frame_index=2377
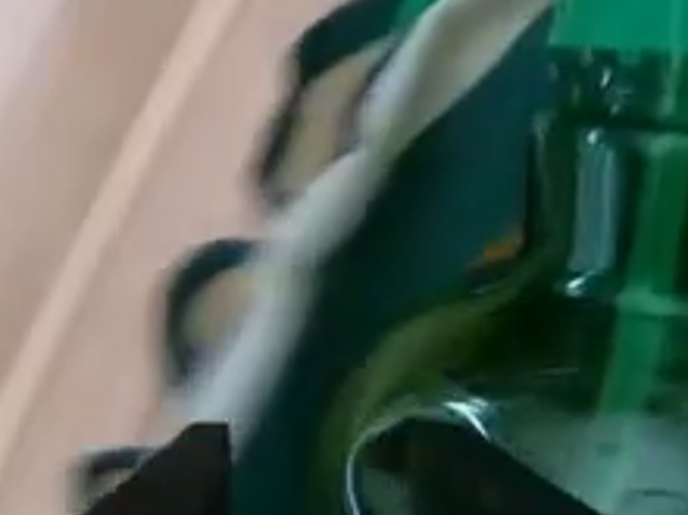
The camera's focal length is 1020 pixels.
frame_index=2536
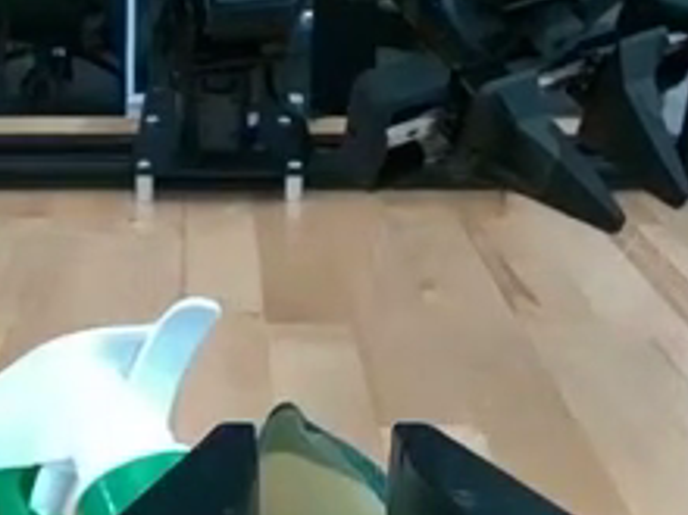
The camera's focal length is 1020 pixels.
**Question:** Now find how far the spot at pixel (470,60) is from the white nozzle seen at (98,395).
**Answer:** About 30.5 centimeters.

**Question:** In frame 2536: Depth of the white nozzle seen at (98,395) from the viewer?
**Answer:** About 21.4 centimeters.

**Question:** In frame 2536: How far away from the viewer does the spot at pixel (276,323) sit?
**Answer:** About 56.4 centimeters.

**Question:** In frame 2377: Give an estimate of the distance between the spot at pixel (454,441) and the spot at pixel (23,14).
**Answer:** About 24.9 centimeters.

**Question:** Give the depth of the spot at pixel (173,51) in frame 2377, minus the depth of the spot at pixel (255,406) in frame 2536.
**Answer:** -19.6 centimeters.

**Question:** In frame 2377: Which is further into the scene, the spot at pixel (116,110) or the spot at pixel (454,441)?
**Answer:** The spot at pixel (116,110).

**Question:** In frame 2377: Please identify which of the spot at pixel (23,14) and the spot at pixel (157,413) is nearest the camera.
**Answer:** The spot at pixel (157,413).

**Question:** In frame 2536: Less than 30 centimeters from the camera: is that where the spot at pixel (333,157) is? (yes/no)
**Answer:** No.

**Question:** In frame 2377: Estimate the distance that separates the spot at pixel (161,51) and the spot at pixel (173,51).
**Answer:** About 0.4 centimeters.

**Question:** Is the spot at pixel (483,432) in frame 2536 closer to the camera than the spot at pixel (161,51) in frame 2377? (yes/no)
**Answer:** No.

